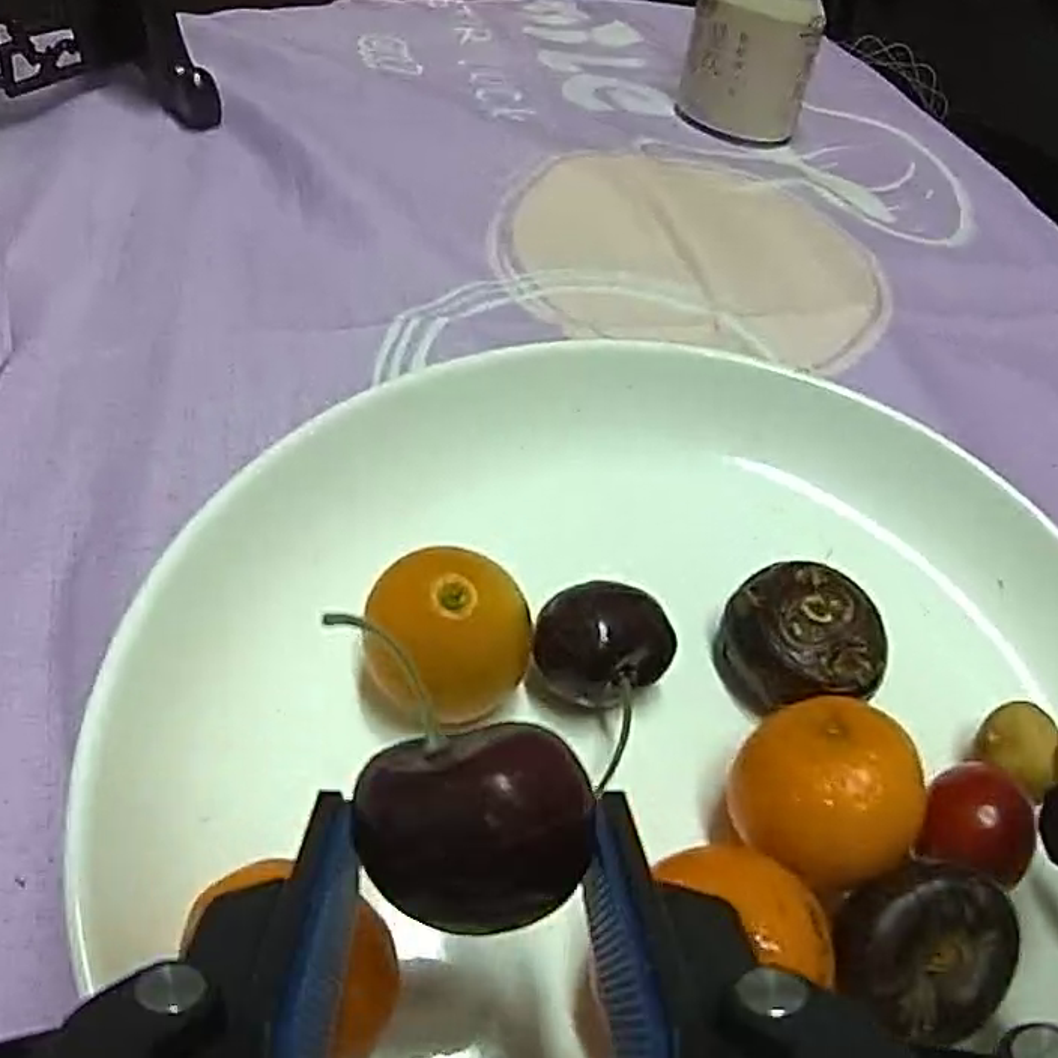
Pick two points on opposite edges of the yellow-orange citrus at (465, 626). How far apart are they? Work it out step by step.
Real size ≈ 3.8 cm
Endpoints: (360, 680), (523, 597)
Size in the image = √((523 - 360)² + (680 - 597)²) = 183 px
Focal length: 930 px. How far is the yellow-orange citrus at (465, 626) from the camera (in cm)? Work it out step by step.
Depth = focal length · real size / size in the image = 930 · 3.8 / 183 = 19.3 cm
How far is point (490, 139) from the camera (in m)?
0.389
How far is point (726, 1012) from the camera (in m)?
0.075
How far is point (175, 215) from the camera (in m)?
0.335
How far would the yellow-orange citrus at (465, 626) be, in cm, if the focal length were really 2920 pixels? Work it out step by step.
Depth = focal length · real size / size in the image = 2920 · 3.8 / 183 = 60.6 cm
